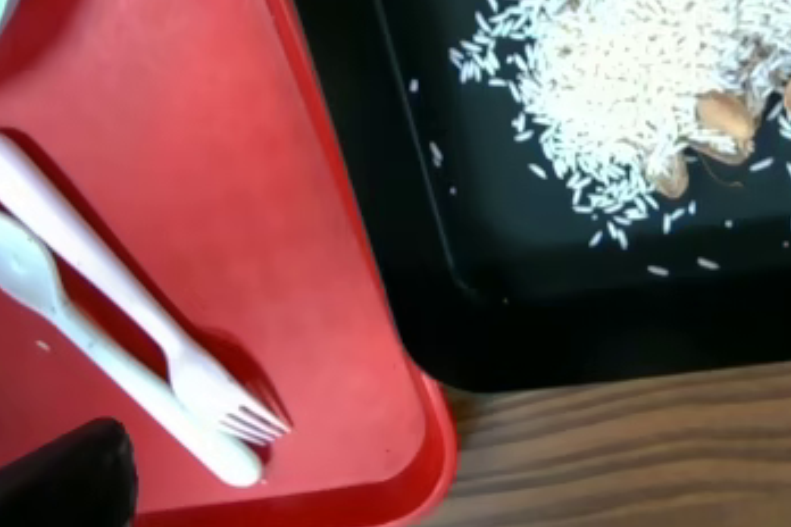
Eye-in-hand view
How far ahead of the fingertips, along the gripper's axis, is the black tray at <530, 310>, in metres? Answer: 0.145 metres
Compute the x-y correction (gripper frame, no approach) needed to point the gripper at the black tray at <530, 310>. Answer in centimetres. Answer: 1.5 centimetres to the right, then 7.5 centimetres down
